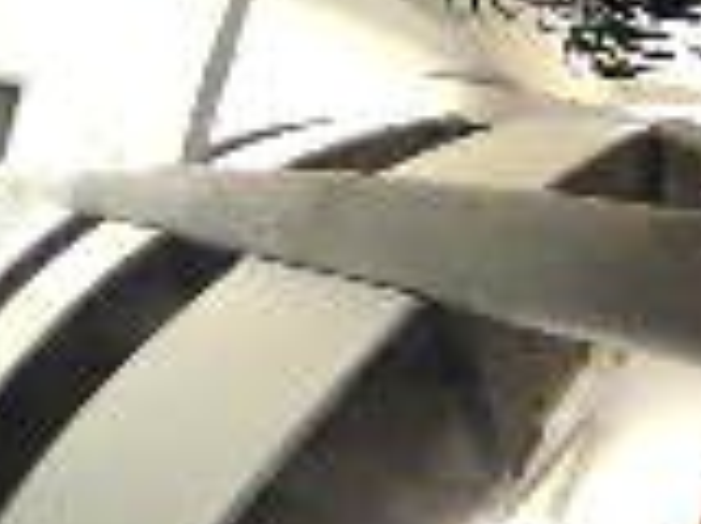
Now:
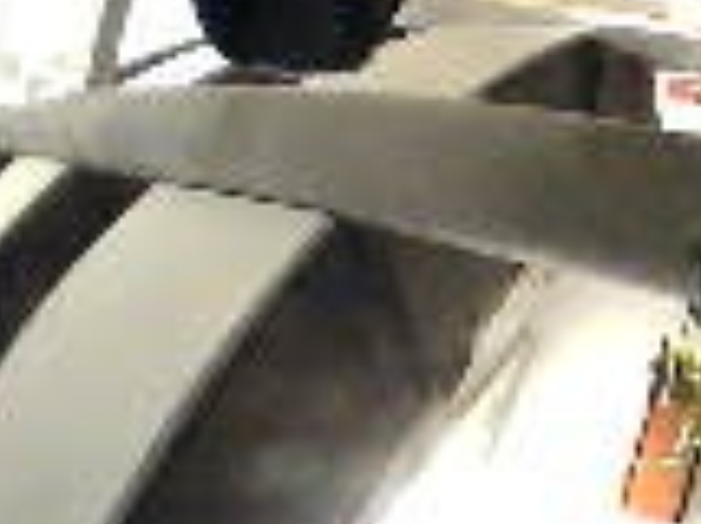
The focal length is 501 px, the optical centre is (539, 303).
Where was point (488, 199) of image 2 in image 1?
[562, 287]
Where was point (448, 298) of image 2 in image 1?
[519, 381]
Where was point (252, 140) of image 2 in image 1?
[346, 224]
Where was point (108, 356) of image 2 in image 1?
[197, 412]
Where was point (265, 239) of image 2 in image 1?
[356, 315]
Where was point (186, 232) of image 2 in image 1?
[278, 303]
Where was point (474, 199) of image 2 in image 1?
[550, 287]
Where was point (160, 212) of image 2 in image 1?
[253, 283]
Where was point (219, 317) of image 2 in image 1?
[310, 384]
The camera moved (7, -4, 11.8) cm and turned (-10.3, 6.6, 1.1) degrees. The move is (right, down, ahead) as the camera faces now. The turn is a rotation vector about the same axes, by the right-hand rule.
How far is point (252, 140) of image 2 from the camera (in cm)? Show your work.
Same point in image 1: (346, 224)
Lens distortion: too large to triangulate
Depth by eye: about 208.4 cm
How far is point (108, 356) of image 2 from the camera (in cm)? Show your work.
Same point in image 1: (197, 412)
Lens distortion: too large to triangulate
Depth by eye: about 154.0 cm
